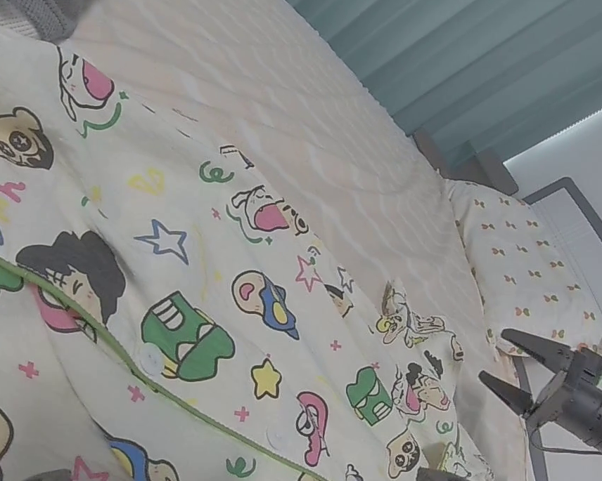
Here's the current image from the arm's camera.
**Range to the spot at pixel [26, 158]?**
13.3 cm

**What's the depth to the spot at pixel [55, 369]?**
11.8 cm

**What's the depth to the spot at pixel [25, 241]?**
11.4 cm

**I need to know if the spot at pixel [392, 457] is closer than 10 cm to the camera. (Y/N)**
N

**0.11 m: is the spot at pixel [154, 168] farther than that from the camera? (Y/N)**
Y

